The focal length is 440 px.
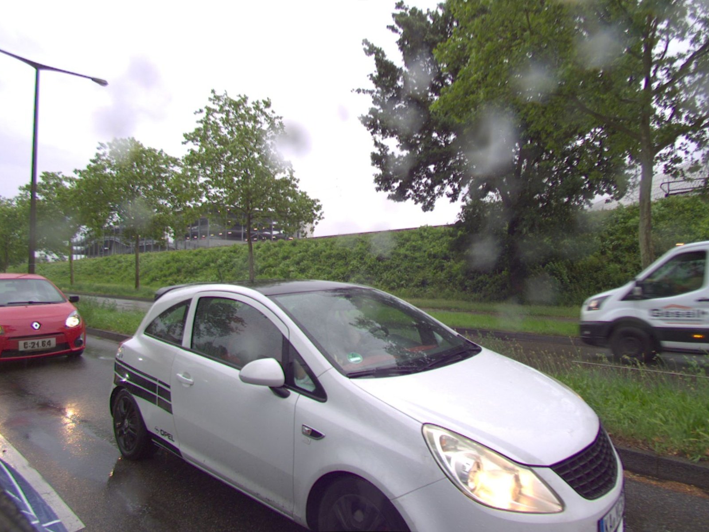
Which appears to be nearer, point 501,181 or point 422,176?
point 501,181

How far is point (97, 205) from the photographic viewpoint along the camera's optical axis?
32.1 meters

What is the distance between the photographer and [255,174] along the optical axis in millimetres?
21320

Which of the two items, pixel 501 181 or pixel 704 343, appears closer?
pixel 704 343

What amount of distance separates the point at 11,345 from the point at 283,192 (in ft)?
53.3

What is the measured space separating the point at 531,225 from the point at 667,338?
1230 centimetres

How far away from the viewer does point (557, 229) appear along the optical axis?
73.2 feet

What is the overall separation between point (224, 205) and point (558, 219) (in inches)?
647

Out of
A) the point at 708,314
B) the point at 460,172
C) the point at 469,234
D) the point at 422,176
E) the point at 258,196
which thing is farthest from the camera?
the point at 422,176

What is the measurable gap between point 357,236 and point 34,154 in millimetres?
27482

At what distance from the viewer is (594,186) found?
63.2 ft

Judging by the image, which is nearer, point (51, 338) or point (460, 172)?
point (51, 338)

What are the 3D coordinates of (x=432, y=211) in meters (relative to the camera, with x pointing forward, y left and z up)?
(23.80, -4.24, 2.87)

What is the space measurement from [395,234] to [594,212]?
1638 cm

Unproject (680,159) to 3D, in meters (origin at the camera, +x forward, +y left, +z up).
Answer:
(13.01, -9.78, 3.11)

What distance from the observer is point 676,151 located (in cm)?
1358

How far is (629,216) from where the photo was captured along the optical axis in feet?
88.2

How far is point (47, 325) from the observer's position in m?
7.33

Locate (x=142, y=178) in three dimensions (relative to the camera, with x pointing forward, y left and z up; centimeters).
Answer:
(3211, 1522, 610)

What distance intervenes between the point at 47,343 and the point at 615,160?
18.4 meters

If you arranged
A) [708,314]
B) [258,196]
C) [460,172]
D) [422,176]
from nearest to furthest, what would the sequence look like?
[708,314]
[460,172]
[258,196]
[422,176]

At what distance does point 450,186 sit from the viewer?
21582mm

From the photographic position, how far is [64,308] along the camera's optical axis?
791 centimetres
